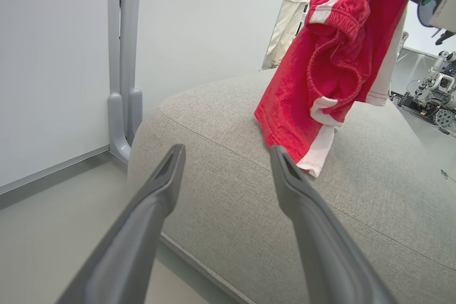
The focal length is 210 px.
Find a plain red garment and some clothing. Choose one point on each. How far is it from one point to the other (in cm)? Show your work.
Plain red garment: pixel (326, 73), depth: about 27.1 cm
Clothing: pixel (289, 17), depth: about 235.6 cm
Gap in the image plane: about 141.6 cm
Depth gap = 235.6 - 27.1 = 208.5 cm
Straight-line distance = sqrt(gap in the image plane^2 + depth gap^2) = sqrt(141.6^2 + 208.5^2) = 252.0 cm
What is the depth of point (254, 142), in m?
0.303
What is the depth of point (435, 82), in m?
2.139
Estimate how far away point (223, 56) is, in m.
0.927
